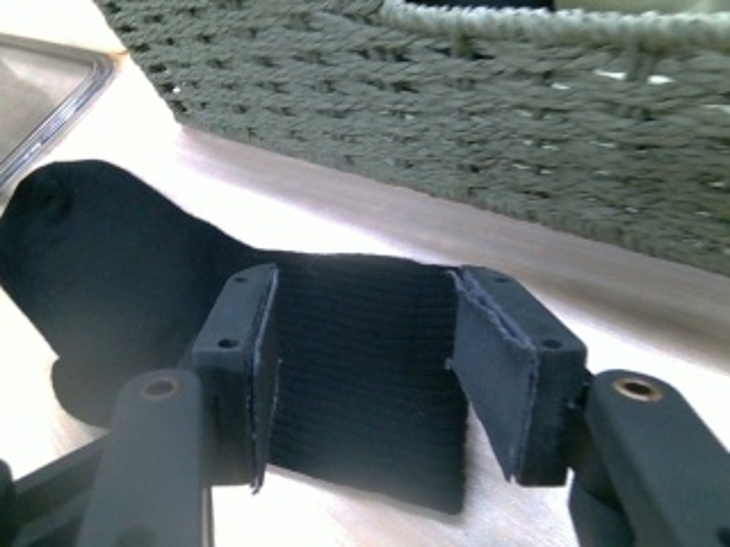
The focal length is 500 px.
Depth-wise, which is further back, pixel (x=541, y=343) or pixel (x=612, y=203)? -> Pixel (x=612, y=203), by depth.
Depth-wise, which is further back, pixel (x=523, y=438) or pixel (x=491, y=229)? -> Pixel (x=491, y=229), by depth.
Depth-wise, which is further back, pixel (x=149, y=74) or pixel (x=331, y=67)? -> Pixel (x=149, y=74), by depth.
